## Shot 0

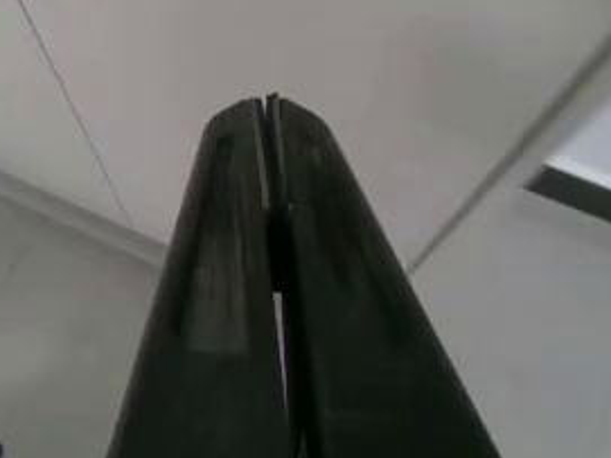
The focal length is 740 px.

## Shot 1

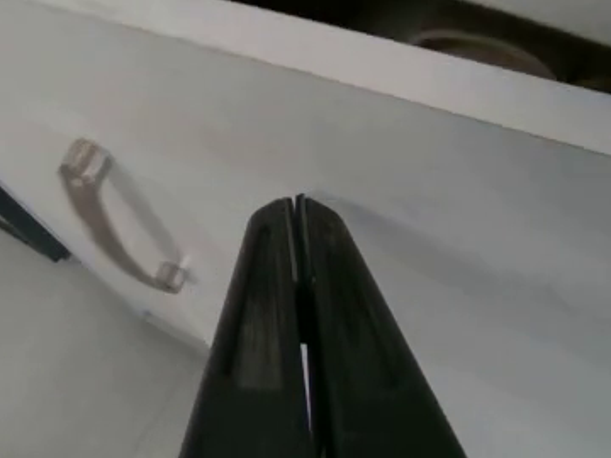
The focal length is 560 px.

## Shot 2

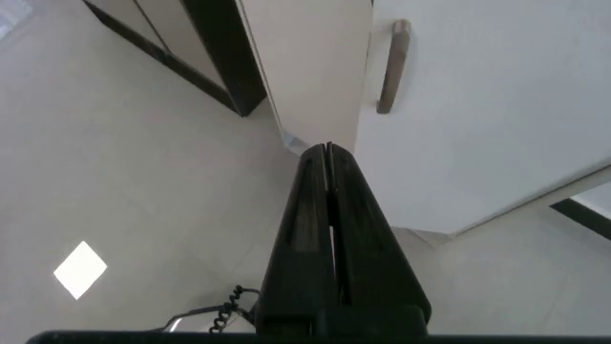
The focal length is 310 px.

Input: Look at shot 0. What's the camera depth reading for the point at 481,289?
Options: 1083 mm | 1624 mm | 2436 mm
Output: 1083 mm
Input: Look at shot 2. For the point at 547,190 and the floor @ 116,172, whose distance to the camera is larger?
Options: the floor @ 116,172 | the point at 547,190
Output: the floor @ 116,172
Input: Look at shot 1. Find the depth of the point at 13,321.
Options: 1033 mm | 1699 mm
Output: 1033 mm
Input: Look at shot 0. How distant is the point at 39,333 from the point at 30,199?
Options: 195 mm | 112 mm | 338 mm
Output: 195 mm
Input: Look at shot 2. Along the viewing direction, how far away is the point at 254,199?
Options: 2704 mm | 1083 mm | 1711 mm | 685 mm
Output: 1083 mm
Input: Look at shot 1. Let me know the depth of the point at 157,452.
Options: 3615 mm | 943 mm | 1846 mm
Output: 943 mm
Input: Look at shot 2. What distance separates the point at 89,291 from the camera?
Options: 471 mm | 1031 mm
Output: 1031 mm
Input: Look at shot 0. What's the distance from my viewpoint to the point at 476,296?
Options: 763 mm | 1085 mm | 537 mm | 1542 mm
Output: 1085 mm
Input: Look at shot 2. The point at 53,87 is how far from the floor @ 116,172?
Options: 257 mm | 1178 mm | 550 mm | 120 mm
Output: 550 mm
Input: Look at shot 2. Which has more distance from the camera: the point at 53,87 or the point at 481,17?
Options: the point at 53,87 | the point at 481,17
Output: the point at 53,87
